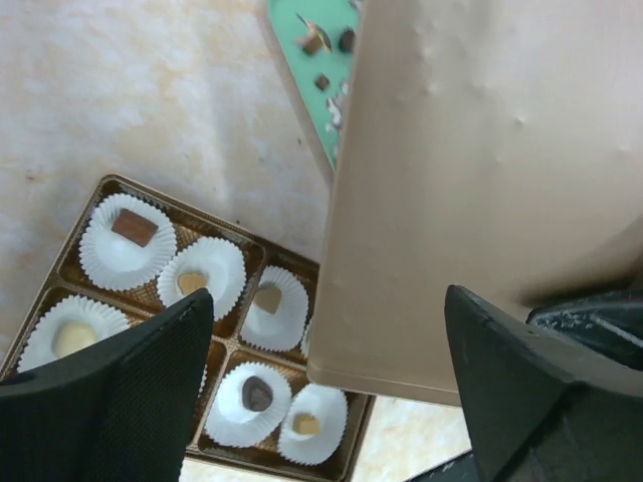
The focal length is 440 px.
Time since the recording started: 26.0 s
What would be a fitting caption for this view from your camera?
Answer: Gripper above a partly covered chocolate box
Find the distance between the brown compartmented tray at (198,219) and the camera.
Answer: 16.0 inches
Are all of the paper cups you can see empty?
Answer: No, several of them hold small pieces that look like chocolates.
Of the white pleated cups at (127,244) and the spot at pixel (499,71), is the latter farther from the camera? True or false?
Answer: false
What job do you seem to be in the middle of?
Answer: You seem to be handling a box of chocolates, possibly putting on or taking off its cover.
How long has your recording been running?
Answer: The recording has been running for 26.0 s.
